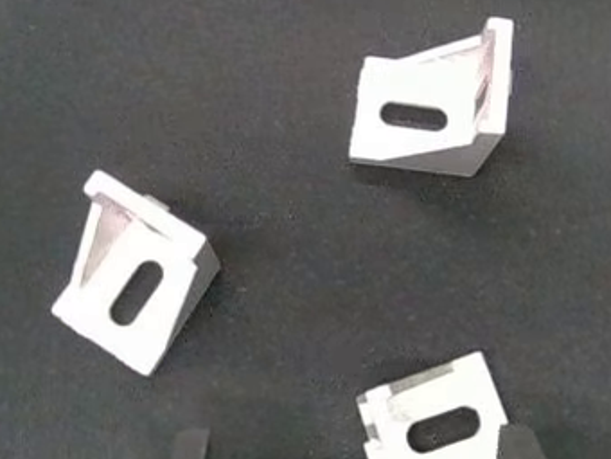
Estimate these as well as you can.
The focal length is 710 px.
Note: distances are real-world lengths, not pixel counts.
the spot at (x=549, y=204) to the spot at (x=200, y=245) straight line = 116 mm
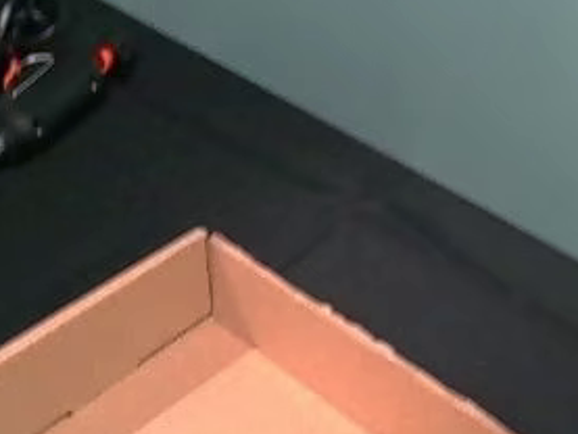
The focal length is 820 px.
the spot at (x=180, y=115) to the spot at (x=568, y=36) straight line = 329 mm
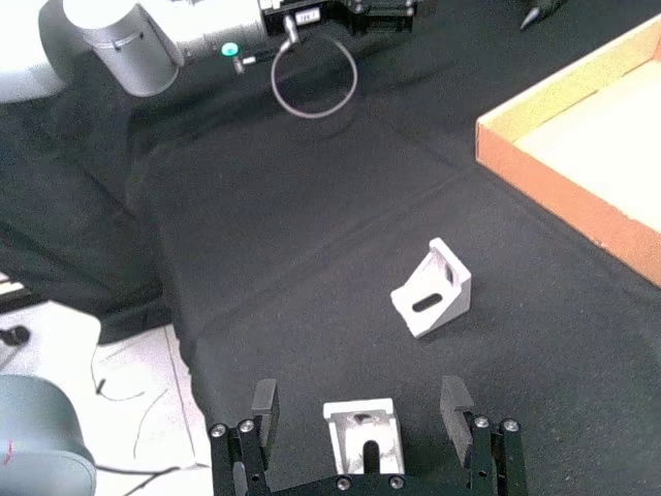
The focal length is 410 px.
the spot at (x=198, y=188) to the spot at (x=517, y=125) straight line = 300 mm
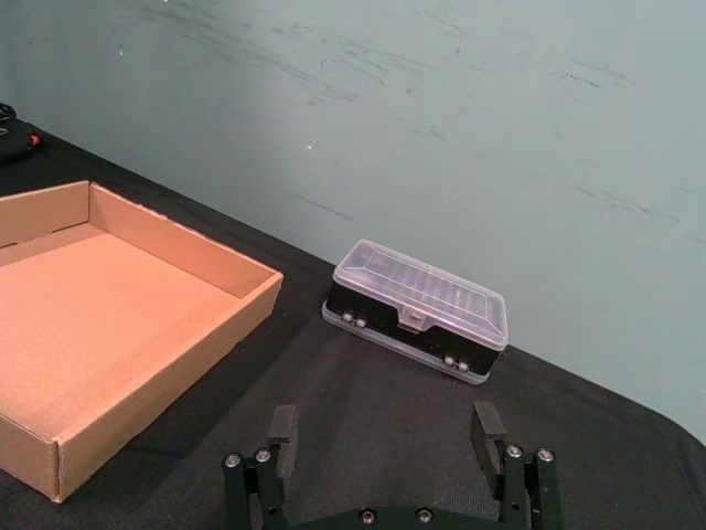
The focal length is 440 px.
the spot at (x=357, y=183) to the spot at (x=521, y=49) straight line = 302 mm
